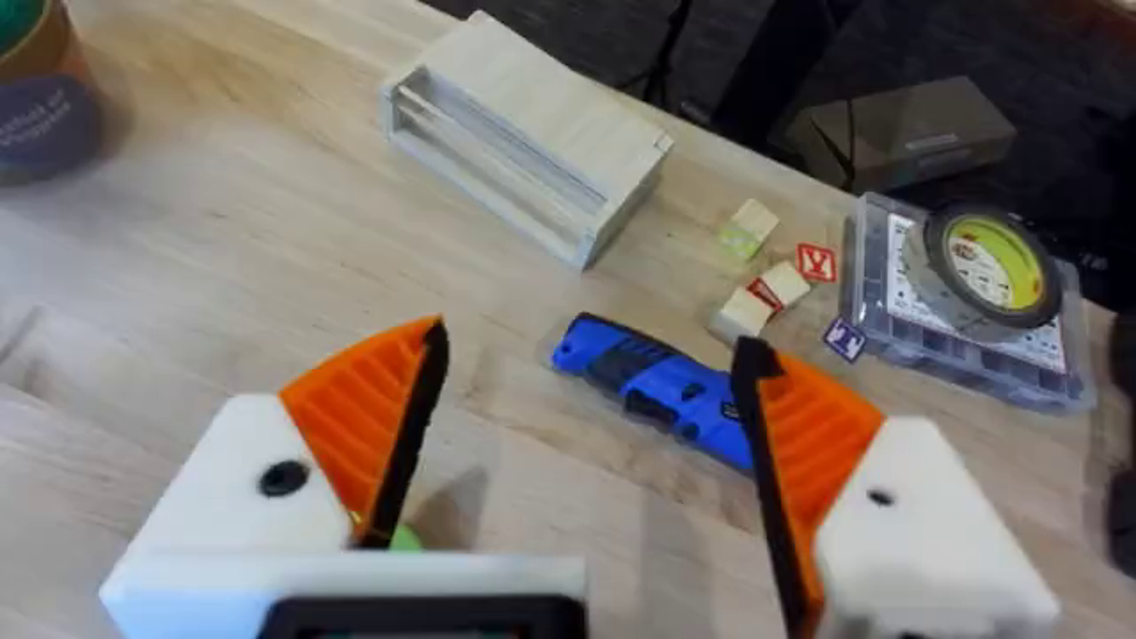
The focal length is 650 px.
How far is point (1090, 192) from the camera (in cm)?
203.8
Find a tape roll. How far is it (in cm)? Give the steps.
Pixel: (968, 286)
Endpoints: (946, 207), (1015, 331)
Size in pixels = sqrt((1015 - 946)^2 + (331 - 207)^2) = 142 px
True size: about 10.3 cm
Distance = focal length * true size / size in pixels = 650 * 10.3 / 142 = 47.1 cm
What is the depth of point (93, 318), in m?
0.387
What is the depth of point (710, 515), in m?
0.414
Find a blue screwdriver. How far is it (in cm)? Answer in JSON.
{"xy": [657, 389], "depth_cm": 40.5}
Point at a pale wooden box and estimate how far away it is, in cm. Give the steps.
Pixel: (524, 132)
Endpoints: (474, 198), (566, 67)
Size in pixels = sqrt((566 - 474)^2 + (198 - 67)^2) = 160 px
True size: about 12.0 cm
Distance = focal length * true size / size in pixels = 650 * 12.0 / 160 = 48.8 cm
